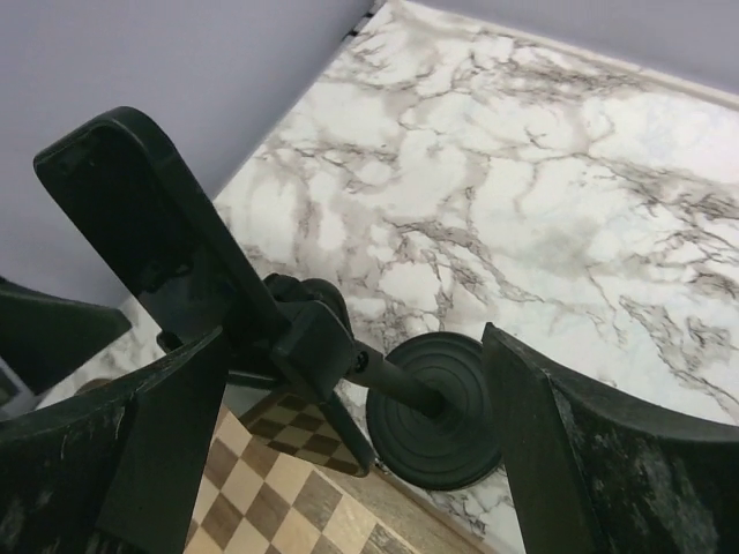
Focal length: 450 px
Looking at this photo, what's the depth of the spot at pixel (204, 419)?
12.7cm
Give the depth of the spot at pixel (597, 139) relative to the camera.
36.4cm
Depth check: which is nearer the camera, the spot at pixel (345, 67) or the spot at pixel (140, 182)?
The spot at pixel (140, 182)
closest to cam between the spot at pixel (180, 301) and the spot at pixel (330, 232)?
The spot at pixel (180, 301)
Report the depth value at the spot at pixel (437, 261).
38.3cm
The spot at pixel (597, 139) and the spot at pixel (437, 261): distance?
16.3cm
